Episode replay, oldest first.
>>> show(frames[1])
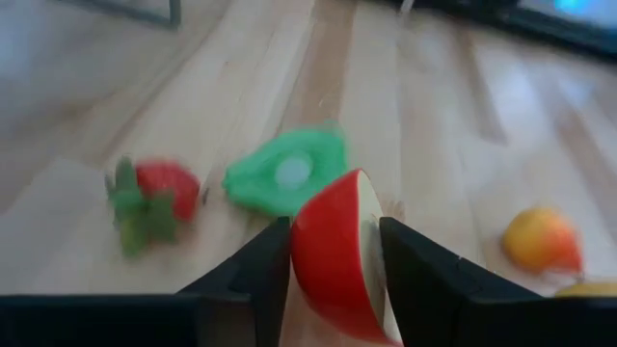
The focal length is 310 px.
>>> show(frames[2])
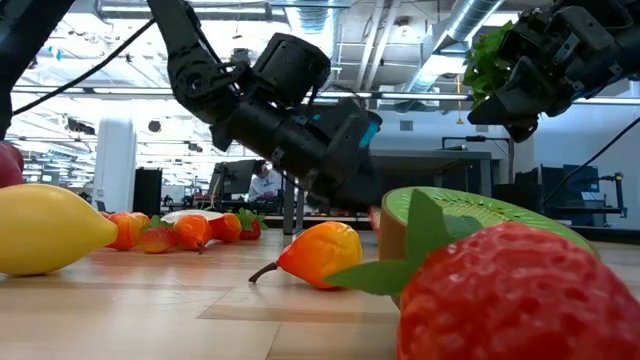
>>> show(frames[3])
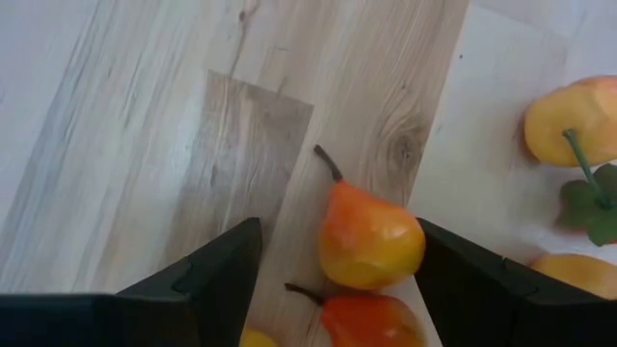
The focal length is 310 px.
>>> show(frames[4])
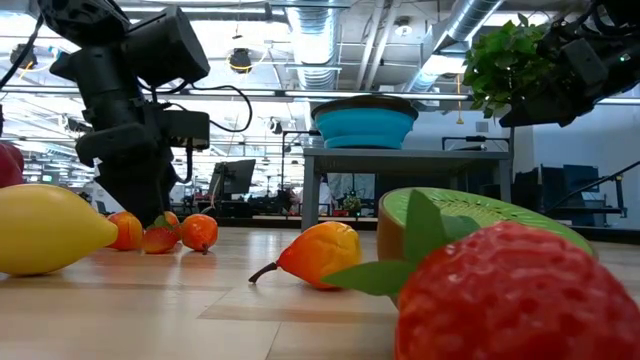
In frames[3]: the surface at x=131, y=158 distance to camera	4.3 inches
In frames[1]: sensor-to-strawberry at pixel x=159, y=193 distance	4.8 inches
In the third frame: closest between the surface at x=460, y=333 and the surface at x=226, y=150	The surface at x=460, y=333
